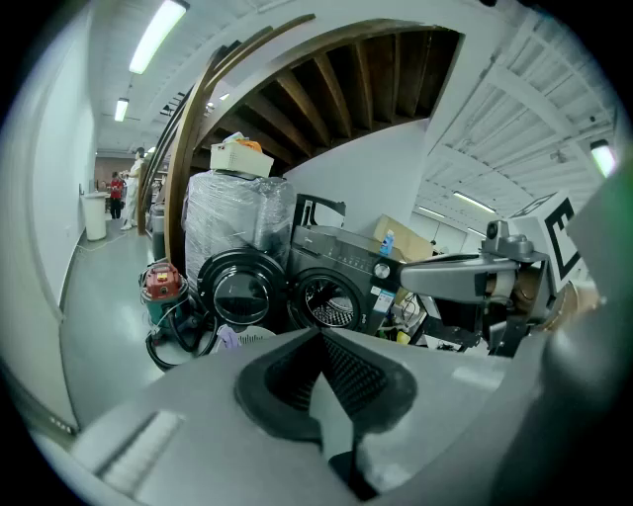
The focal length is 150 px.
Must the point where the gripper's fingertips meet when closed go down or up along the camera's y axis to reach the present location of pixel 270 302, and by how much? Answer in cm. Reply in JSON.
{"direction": "down", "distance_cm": 21.2}

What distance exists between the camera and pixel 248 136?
3.405ft

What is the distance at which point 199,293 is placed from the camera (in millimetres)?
629

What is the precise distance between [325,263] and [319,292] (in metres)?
0.584

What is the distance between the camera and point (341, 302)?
1.223 m

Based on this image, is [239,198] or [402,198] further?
[402,198]

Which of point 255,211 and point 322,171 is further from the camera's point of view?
point 322,171

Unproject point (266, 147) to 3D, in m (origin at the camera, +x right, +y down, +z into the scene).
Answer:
(-0.511, -1.094, 1.274)

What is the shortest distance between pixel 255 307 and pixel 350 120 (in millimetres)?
1980

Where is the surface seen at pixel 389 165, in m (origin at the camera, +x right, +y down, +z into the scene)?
(0.850, -1.066, 1.504)

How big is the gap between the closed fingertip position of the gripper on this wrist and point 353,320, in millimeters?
688

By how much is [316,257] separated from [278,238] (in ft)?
1.055

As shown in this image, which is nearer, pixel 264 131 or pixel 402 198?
pixel 264 131

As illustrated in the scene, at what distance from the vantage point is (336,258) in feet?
2.255

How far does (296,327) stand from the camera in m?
0.895

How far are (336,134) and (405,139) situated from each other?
0.816m

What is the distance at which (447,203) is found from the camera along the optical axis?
306.5 centimetres

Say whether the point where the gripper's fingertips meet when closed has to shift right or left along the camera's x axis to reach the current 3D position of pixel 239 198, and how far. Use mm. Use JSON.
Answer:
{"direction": "left", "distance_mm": 397}

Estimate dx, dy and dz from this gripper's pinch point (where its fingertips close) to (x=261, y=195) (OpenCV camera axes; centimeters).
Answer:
(-28.9, -36.1, 59.0)

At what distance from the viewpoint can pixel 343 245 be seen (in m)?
0.664

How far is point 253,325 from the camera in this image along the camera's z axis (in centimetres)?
73.6

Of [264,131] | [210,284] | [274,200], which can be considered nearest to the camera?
[210,284]

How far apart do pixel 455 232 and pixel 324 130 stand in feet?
15.869

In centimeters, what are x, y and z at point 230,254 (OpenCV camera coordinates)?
(-39.7, -0.5, 63.3)

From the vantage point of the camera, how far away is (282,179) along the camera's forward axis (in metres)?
0.792

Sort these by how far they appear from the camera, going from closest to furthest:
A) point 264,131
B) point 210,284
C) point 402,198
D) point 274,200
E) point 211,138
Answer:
point 210,284, point 274,200, point 211,138, point 264,131, point 402,198

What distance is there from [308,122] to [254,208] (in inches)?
42.83
